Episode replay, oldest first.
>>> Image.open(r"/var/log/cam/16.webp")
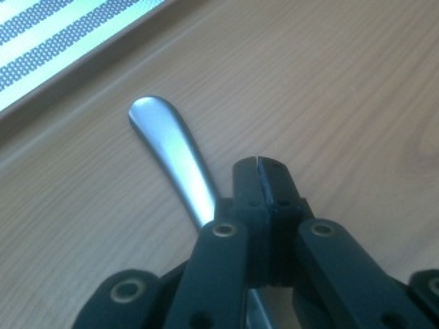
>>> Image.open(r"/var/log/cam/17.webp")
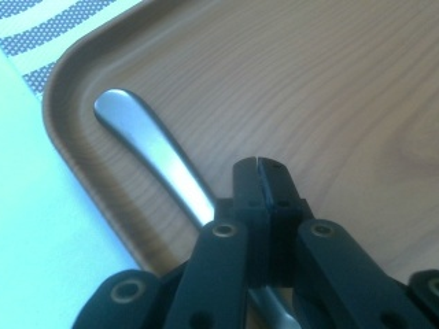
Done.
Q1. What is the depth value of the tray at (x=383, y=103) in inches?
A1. 5.0 inches

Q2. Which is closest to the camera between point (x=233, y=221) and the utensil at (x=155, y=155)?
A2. point (x=233, y=221)

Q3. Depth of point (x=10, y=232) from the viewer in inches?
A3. 4.5 inches

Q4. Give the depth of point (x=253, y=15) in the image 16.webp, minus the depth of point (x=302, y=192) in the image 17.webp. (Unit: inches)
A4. 1.0 inches

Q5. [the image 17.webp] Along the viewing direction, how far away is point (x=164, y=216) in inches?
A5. 4.5 inches

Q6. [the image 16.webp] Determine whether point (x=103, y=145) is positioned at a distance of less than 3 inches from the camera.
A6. no

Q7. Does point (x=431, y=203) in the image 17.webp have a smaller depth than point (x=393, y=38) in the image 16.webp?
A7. yes

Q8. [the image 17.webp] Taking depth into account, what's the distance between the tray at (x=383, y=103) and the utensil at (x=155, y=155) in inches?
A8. 3.9 inches

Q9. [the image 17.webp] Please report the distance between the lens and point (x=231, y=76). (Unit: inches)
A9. 5.1 inches

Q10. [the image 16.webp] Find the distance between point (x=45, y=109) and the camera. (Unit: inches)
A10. 4.8 inches

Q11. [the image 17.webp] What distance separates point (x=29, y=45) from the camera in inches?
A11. 5.4 inches

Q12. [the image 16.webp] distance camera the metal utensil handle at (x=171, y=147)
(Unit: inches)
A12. 4.6 inches

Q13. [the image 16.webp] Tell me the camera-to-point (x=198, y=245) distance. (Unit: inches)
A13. 2.6 inches

